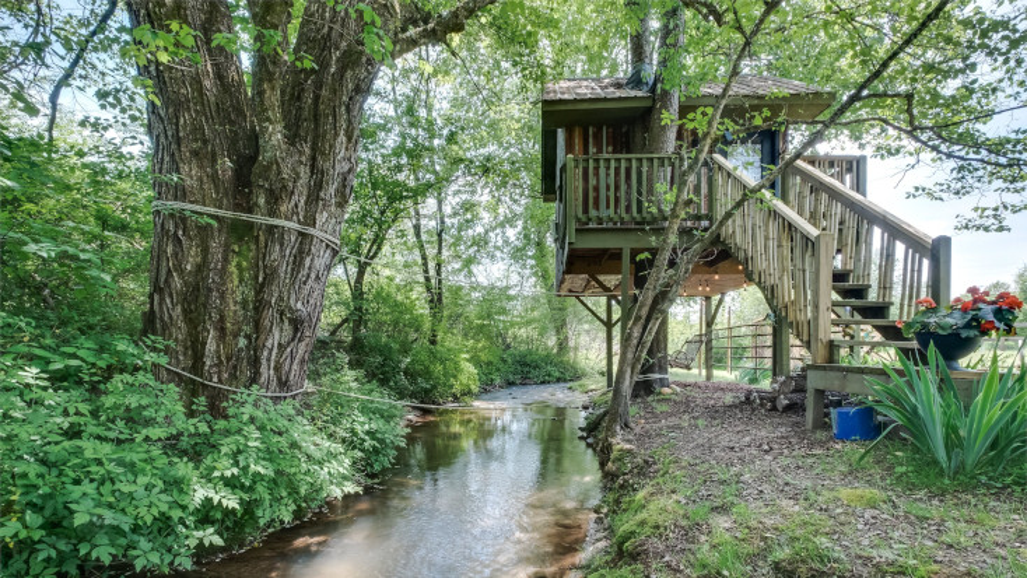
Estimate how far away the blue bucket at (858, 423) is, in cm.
352.1
